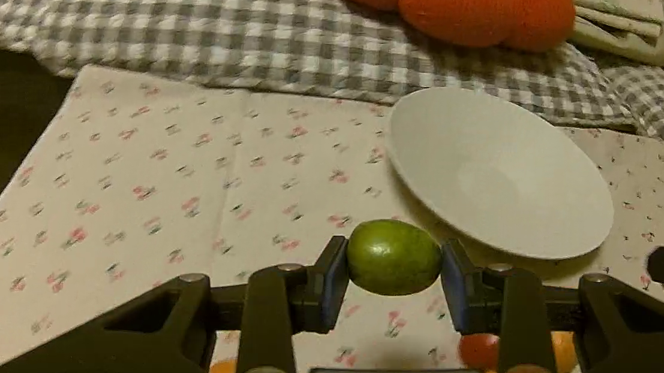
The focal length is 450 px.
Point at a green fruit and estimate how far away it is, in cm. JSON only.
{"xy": [393, 257], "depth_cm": 13.9}
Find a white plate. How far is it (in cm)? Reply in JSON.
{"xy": [493, 168], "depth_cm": 41.7}
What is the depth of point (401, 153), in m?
0.343
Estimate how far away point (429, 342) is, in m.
0.259
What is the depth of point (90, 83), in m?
0.355
